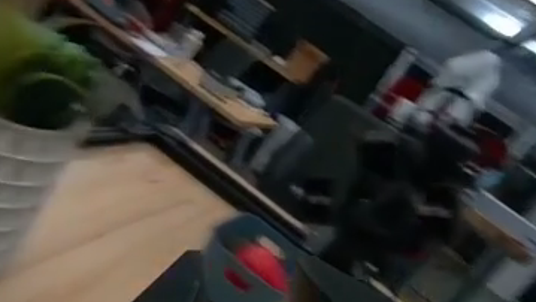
Along the gripper's forward direction, how far do the fingertips have left to the tub at (x=236, y=280)? Roughly is fine.
0.31 m
What is the vertical displacement of the tub at (x=236, y=280) from the gripper axis in the gripper's own frame? Roughly is fine.
Down 0.18 m
